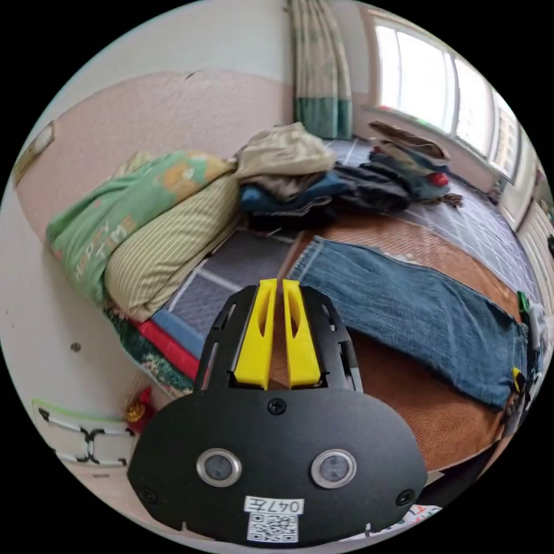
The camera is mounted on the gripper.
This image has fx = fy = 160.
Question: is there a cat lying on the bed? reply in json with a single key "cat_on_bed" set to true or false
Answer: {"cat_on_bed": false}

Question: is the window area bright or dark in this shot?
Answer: very bright, nearly washed out

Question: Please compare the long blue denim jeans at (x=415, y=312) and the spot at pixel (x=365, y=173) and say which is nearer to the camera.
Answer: The long blue denim jeans at (x=415, y=312).

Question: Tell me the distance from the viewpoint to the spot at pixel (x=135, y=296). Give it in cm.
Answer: Approximately 32.7 centimetres.

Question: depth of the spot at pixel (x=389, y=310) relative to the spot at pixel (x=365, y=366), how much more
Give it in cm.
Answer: Approximately 5.1 centimetres.

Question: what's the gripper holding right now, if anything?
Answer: nothing

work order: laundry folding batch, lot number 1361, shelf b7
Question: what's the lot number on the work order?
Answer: 1361

